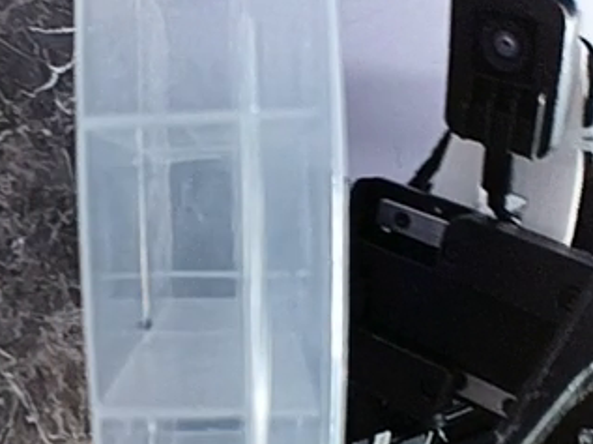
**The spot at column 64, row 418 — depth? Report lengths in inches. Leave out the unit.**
14.1

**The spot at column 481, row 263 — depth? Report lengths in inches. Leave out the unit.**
7.5

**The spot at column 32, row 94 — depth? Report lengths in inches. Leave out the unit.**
18.8

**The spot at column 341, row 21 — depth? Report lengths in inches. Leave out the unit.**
26.5

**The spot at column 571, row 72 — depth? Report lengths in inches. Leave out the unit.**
6.6

